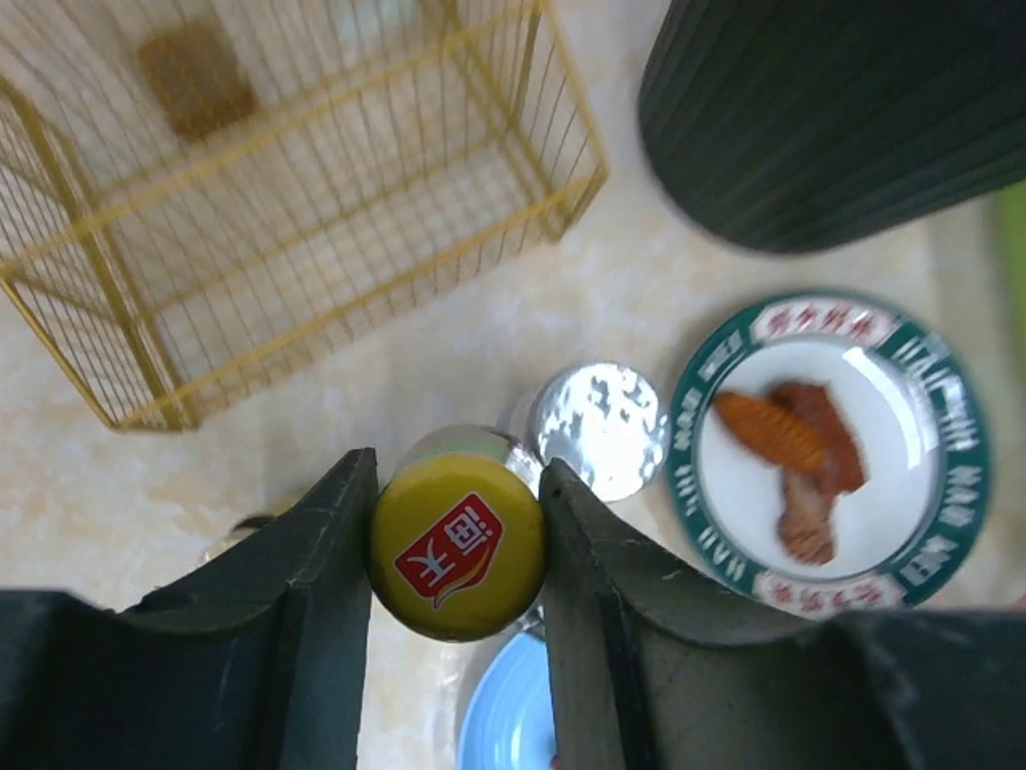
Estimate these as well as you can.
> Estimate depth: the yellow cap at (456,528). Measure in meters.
0.119
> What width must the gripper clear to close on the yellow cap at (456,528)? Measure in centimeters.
3.0
